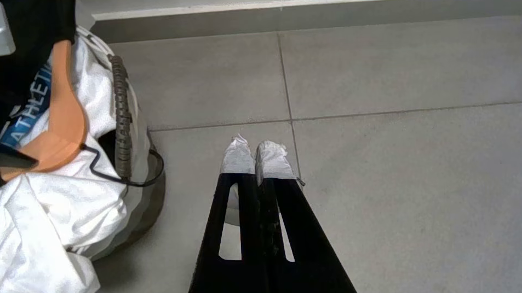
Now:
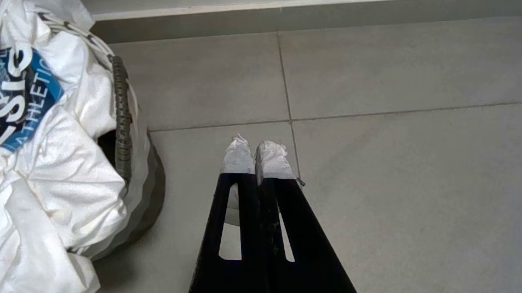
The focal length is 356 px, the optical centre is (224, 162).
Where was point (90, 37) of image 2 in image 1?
[90, 37]
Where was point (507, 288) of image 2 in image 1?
[508, 288]
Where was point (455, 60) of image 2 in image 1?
[456, 60]
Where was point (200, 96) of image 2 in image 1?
[201, 96]
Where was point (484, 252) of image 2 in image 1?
[485, 252]
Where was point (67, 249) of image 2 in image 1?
[67, 248]
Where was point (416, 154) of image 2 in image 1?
[416, 154]
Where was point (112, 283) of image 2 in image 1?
[112, 283]
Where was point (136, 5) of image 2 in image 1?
[137, 4]
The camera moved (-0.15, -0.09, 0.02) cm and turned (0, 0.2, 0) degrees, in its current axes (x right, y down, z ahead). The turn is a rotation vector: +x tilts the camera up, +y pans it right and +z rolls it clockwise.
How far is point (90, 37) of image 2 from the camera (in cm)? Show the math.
In image 1: (90, 37)
Lens distortion: small
With the camera's turn undone = (90, 37) rotated by (0, -0.2, 0) degrees = (89, 37)
Shift in x = 89 − 90 = -1 px, too small to triangulate
Estimated depth ≈ 42.5 cm
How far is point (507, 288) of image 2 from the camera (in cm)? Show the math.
In image 1: (508, 288)
Lens distortion: small
With the camera's turn undone = (508, 288) rotated by (0, -0.2, 0) degrees = (506, 288)
Shift in x = 506 − 507 = -1 px, too small to triangulate
Estimated depth ≈ 66.0 cm
